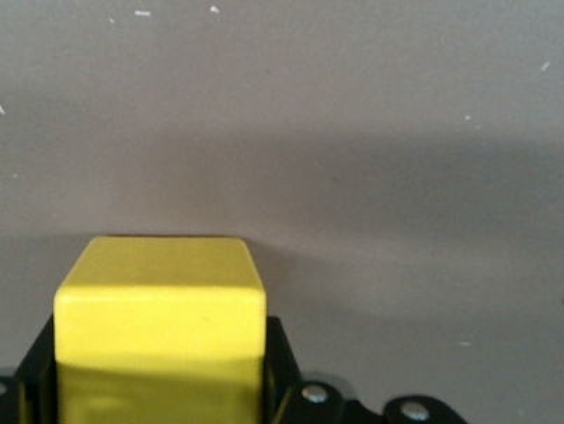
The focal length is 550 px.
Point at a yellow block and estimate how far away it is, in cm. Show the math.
Position in the image: (160, 315)
Opposite edges: (56, 359), (261, 359)
Span in pixels = 261 - 56 = 205 px
True span ≈ 4.8 cm
Depth = focal length × true span / span in pixels = 550 × 4.8 / 205 = 12.9 cm
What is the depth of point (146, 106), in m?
0.168
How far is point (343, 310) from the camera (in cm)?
17.8
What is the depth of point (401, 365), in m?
0.181
